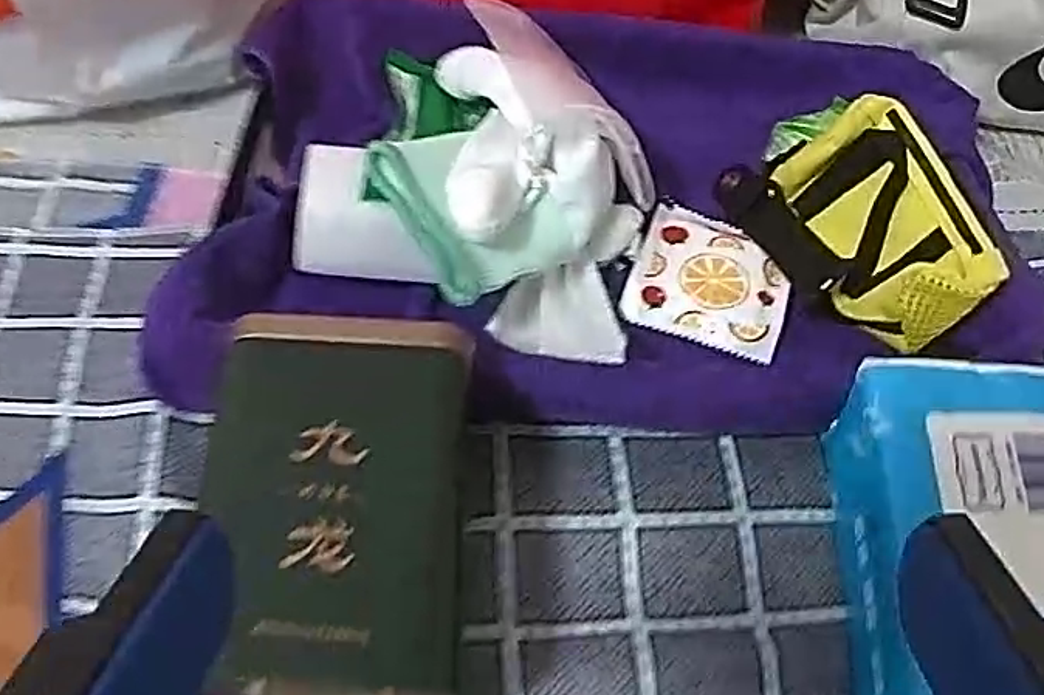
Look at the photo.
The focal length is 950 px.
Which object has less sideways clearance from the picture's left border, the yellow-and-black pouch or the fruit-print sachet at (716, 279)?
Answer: the fruit-print sachet
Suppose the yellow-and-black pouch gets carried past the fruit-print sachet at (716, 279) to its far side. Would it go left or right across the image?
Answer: left
